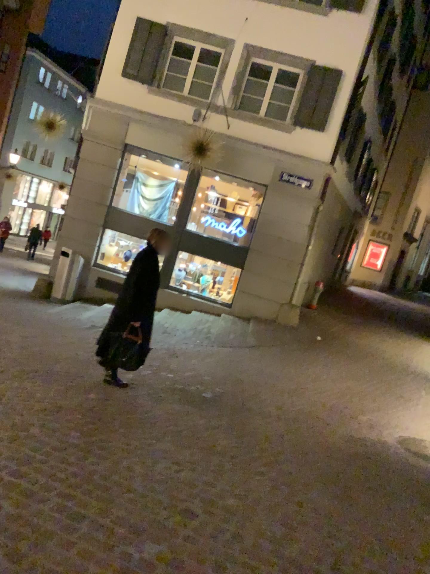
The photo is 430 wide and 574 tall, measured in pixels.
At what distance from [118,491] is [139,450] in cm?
57

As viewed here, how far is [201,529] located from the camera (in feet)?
8.00

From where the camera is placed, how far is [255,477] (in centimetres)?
319

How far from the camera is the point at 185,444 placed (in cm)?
349

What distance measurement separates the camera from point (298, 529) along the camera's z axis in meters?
2.67

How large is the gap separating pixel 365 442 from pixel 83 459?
2.75 metres

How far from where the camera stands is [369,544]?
2.71 meters

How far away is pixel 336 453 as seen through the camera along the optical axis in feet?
13.1

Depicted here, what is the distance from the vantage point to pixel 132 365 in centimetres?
453

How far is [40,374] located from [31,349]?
0.71m

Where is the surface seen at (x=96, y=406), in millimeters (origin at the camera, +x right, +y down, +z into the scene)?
(-951, 1007, 3852)

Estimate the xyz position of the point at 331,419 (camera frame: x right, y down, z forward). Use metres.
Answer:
(1.20, 1.42, 4.89)

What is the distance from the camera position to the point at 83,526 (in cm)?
223

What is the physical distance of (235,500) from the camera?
9.26 feet

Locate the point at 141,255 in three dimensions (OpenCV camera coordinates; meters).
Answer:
(-0.67, -0.23, 4.38)
